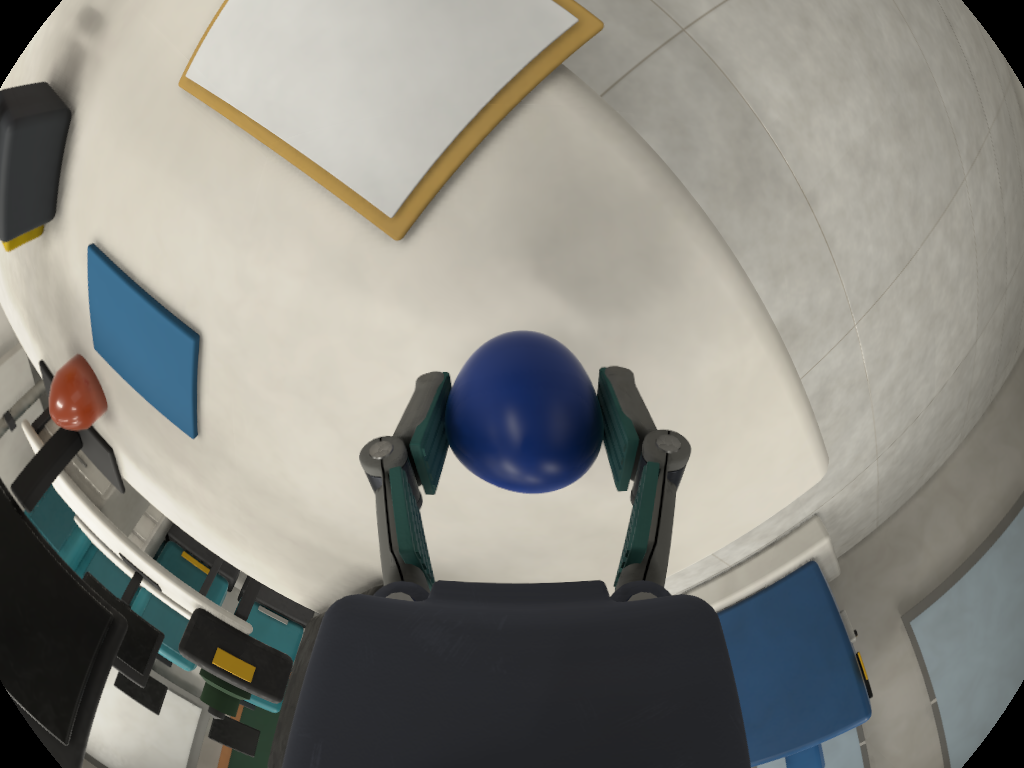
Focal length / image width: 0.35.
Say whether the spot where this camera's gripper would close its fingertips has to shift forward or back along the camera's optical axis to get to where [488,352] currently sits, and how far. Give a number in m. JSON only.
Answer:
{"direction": "back", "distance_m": 0.021}

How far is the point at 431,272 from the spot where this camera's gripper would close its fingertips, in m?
0.101

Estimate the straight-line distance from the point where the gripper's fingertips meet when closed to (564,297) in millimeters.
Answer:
85

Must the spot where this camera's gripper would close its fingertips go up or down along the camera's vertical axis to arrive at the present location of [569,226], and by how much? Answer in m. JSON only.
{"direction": "up", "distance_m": 0.092}

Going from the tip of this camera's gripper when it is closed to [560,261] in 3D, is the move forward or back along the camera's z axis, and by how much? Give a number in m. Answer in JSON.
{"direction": "forward", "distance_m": 0.046}

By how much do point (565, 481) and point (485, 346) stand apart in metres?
0.053

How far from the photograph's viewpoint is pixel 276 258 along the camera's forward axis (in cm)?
18.0

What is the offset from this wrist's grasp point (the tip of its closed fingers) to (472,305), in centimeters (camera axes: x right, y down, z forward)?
(-2.7, -5.5, 6.1)

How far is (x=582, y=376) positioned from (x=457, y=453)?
51 mm

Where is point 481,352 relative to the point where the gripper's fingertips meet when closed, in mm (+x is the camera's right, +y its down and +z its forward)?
(-15, -21, -18)

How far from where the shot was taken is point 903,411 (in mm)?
1131

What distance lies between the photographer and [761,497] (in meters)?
0.289

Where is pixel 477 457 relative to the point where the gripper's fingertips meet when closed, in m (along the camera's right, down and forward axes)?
(-0.016, 0.013, -0.022)

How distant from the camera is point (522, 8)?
0.326 ft

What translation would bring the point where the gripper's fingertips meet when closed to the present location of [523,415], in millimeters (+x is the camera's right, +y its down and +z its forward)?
(-2, -1, -31)

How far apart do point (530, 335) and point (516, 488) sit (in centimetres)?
5.2

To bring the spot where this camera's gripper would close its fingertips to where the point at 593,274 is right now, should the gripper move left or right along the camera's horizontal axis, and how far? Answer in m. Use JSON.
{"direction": "right", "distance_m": 0.039}

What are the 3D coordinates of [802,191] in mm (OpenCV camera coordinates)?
(877, -581, 710)

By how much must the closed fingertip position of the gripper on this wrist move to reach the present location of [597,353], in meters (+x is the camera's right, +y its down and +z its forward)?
(0.047, -0.029, 0.075)

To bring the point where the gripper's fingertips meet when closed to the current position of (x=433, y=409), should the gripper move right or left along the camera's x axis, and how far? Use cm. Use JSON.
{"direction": "left", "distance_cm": 3.2}
